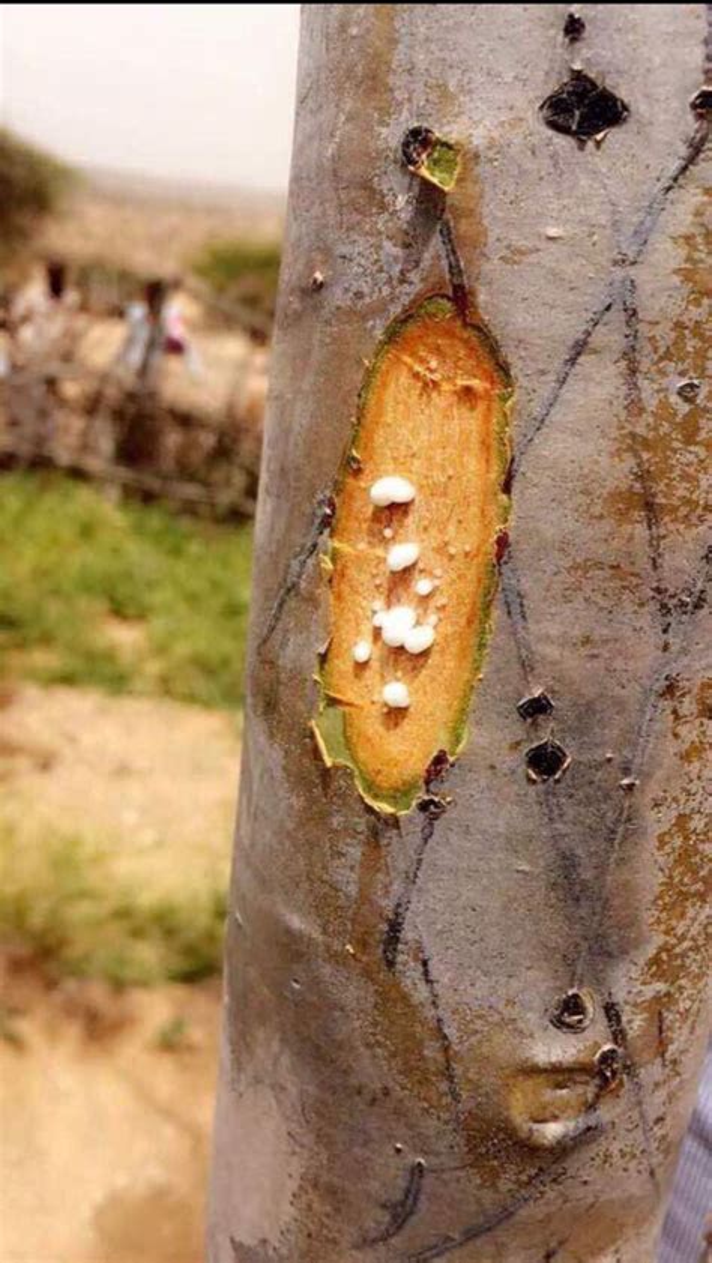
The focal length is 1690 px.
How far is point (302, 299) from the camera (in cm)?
41.2
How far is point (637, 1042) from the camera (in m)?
0.44
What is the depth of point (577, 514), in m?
0.39
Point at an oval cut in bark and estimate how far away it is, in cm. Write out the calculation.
Location: (454, 541)
Edges: (382, 807), (449, 302)
Apparent size = √((449 - 382)² + (807 - 302)²) = 509 px
True size ≈ 12.0 cm
Depth = focal length × true size / apparent size = 1690 × 12.0 / 509 = 39.8 cm
